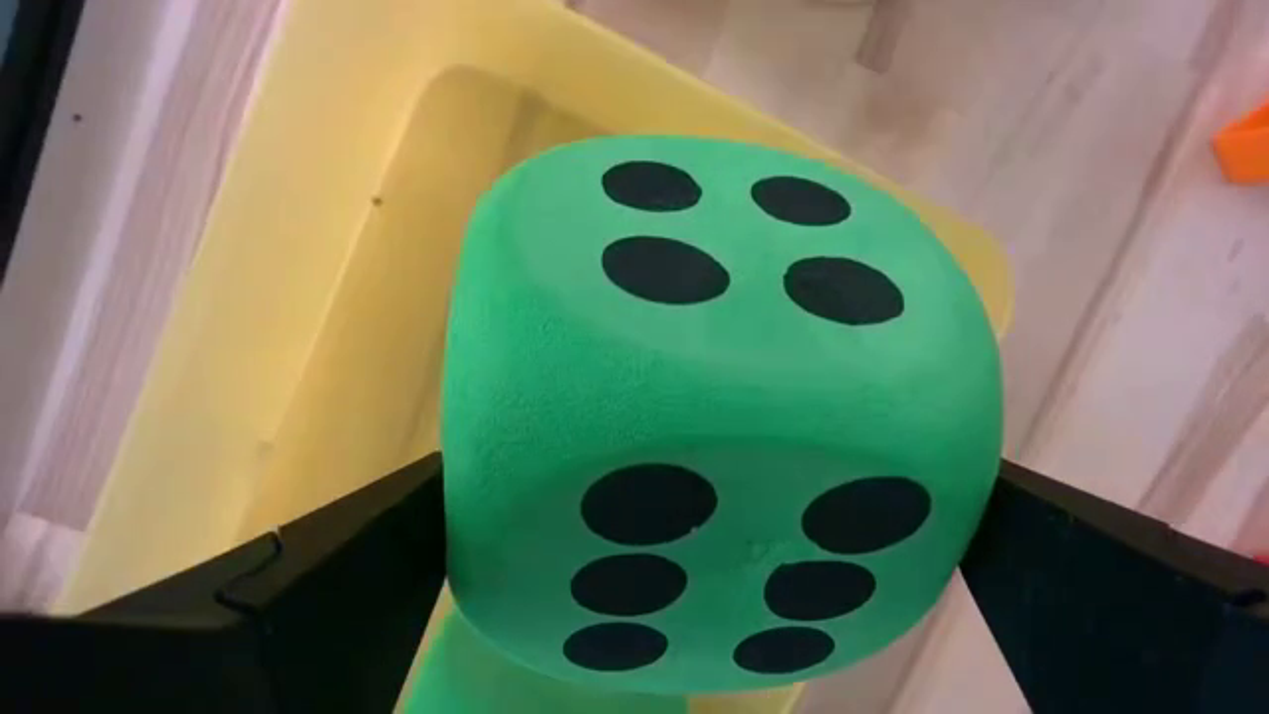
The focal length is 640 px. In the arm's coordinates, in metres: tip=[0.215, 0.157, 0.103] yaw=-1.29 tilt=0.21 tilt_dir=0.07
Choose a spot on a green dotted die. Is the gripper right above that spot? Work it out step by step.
Green dotted die: at (716, 397)
Going straight down, the gripper lands at: (699, 475)
Offset right in the picture ≈ -0.003 m
Offset up in the picture ≈ 0.020 m
Picture right, in the arm's axes = (cos(yaw), sin(yaw)) = (cos(-1.29), sin(-1.29)) = (0.277, -0.961)
Picture up, in the arm's axes = (-sin(yaw), cos(yaw)) = (0.961, 0.277)
Move = offset right · picture right + offset up · picture up = -0.003 · (0.277, -0.961) + 0.020 · (0.961, 0.277) = (0.018, 0.008) m
Target = tip + move = (0.215, 0.157) + (0.018, 0.008) = (0.233, 0.165) m
Distance to move = √(0.018² + 0.008²) = 0.01970 m
Lined up (within 0.02 m)? 0.01970 < 0.02, so yes
